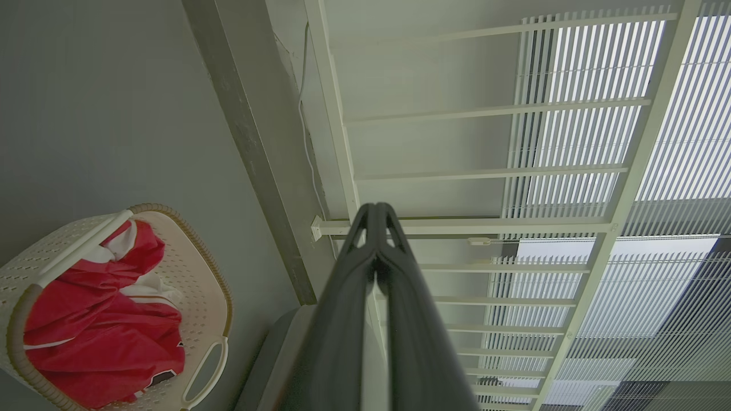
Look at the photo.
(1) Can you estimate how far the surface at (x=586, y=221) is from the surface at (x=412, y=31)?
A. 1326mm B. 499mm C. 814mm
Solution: C
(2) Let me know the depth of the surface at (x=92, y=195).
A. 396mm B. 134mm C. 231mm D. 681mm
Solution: A
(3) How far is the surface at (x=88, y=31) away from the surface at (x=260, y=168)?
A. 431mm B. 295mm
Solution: A
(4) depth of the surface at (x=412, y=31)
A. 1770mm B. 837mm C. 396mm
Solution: B
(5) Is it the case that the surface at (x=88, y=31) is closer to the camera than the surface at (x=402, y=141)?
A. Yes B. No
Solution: A
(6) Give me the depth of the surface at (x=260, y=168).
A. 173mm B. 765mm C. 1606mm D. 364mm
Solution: B
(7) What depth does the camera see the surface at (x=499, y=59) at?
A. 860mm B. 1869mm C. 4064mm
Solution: A
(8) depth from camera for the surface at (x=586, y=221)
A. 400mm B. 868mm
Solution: B
